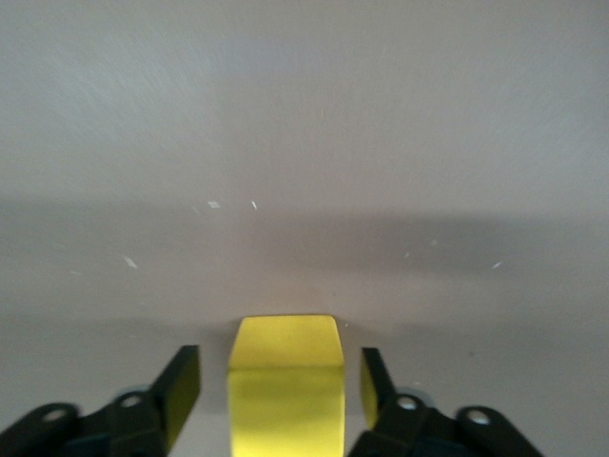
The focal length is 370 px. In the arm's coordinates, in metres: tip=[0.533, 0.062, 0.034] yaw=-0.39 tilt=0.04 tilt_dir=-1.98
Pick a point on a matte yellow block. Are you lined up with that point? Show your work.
Matte yellow block: pixel (286, 367)
Spot straight below the gripper: (282, 364)
Gap right in the image ≈ 0.003 m
Gap up in the image ≈ 0.007 m
Image right, in the arm's axes = (cos(yaw), sin(yaw)) = (cos(-0.39), sin(-0.39)) = (0.925, -0.380)
Image up, in the arm's axes = (-sin(yaw), cos(yaw)) = (0.380, 0.925)
Move = gap right × image right + gap up × image up = 0.003 × (0.925, -0.380) + 0.007 × (0.380, 0.925) = (0.005, 0.005) m
New position = tip + move = (0.533, 0.062) + (0.005, 0.005) = (0.538, 0.067) m
Length of the move = √(0.005² + 0.005²) = 0.007 m
Lined up (within 0.02 m)? 0.007 < 0.02, so yes
